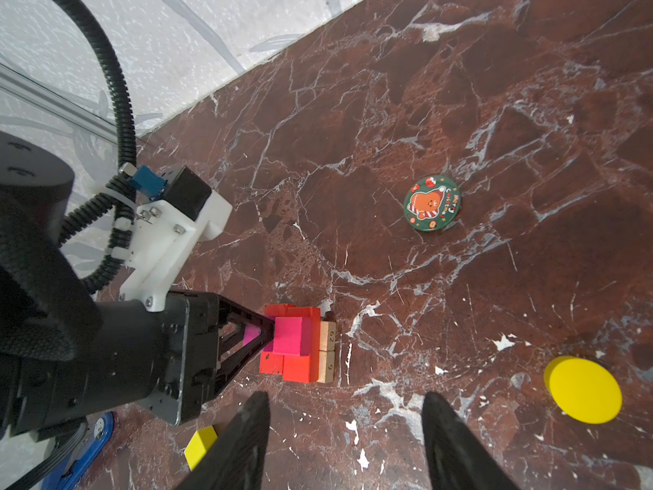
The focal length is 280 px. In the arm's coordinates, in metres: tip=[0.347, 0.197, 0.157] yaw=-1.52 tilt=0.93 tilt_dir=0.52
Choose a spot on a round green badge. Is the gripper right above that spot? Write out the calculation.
Round green badge: at (432, 201)
Where the gripper would land: (437, 372)
Offset right in the picture ≈ 0.013 m
Offset up in the picture ≈ 0.130 m
Picture right, in the arm's axes = (cos(yaw), sin(yaw)) = (cos(-1.52), sin(-1.52)) = (0.051, -0.999)
Picture up, in the arm's axes = (-sin(yaw), cos(yaw)) = (0.999, 0.051)
Move = offset right × picture right + offset up × picture up = 0.013 × (0.051, -0.999) + 0.130 × (0.999, 0.051) = (0.131, -0.006) m
New position = tip + move = (0.347, 0.197) + (0.131, -0.006) = (0.478, 0.191) m
Length of the move = √(0.131² + (-0.006)²) = 0.131 m
Lined up (within 0.02 m)? 0.131 ≥ 0.02, so no
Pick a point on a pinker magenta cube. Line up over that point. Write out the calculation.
Pinker magenta cube: at (293, 327)
Where the gripper would land: (437, 372)
Offset right in the picture ≈ -0.106 m
Offset up in the picture ≈ 0.032 m
Picture right, in the arm's axes = (cos(yaw), sin(yaw)) = (cos(-1.52), sin(-1.52)) = (0.051, -0.999)
Picture up, in the arm's axes = (-sin(yaw), cos(yaw)) = (0.999, 0.051)
Move = offset right × picture right + offset up × picture up = -0.106 × (0.051, -0.999) + 0.032 × (0.999, 0.051) = (0.027, 0.108) m
New position = tip + move = (0.347, 0.197) + (0.027, 0.108) = (0.374, 0.305) m
Length of the move = √(0.027² + 0.108²) = 0.111 m
Lined up before the move (within 0.02 m)? 0.111 ≥ 0.02, so no
